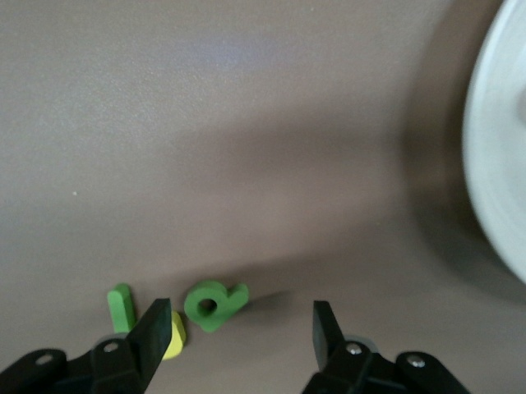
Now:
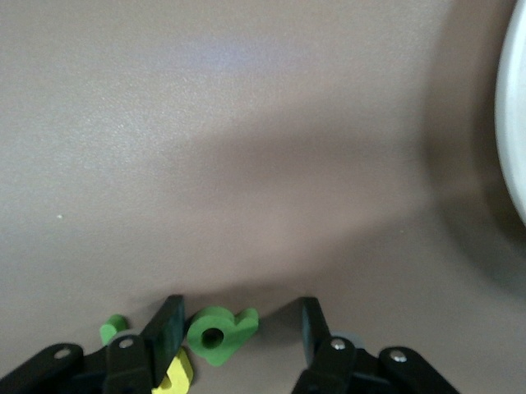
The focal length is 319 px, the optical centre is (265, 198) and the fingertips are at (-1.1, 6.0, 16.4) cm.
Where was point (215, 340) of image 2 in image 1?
[209, 309]
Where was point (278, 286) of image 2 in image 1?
[267, 266]
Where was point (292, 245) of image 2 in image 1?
[283, 230]
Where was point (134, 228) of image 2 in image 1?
[141, 207]
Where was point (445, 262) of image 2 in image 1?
[413, 251]
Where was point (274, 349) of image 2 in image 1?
[261, 320]
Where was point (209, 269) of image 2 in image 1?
[207, 247]
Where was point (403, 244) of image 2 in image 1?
[379, 234]
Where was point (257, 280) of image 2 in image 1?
[249, 259]
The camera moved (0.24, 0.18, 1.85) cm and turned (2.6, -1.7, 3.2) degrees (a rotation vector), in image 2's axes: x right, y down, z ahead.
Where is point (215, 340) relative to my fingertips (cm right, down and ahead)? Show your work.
Match in image 1: (209, 309)
Lens distortion: small, but the point shifts too little to triangulate reliably
Depth by eye: about 15.3 cm
Right of the camera = (x - centre x) * depth / focal length = (215 - 265) * 15.3 / 319 = -2.4 cm
Down from the camera = (y - centre y) * depth / focal length = (340 - 198) * 15.3 / 319 = 6.8 cm
From the fingertips = (right, down, depth) - fingertips = (-2.4, 6.8, 15.3) - (-1.1, 6.0, 16.4) = (-1.3, 0.8, -1.1) cm
If I closed now, would that point be between the fingertips? yes
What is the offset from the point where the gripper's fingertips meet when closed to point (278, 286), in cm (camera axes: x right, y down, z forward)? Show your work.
Match in image 1: (267, 266)
Lens distortion: small
Without the rotation = (267, 266) rotated by (-2.6, 1.7, -3.2) degrees = (281, 281)
Disparity in y = 281 - 286 = -5 px, too small to triangulate
Depth by eye: about 14.9 cm
Right of the camera = (x - centre x) * depth / focal length = (278 - 265) * 14.9 / 319 = 0.6 cm
Down from the camera = (y - centre y) * depth / focal length = (286 - 198) * 14.9 / 319 = 4.1 cm
From the fingertips = (right, down, depth) - fingertips = (0.6, 4.1, 14.9) - (-1.1, 6.0, 16.4) = (1.7, -1.9, -1.5) cm
If I closed now, would that point be between the fingertips? no
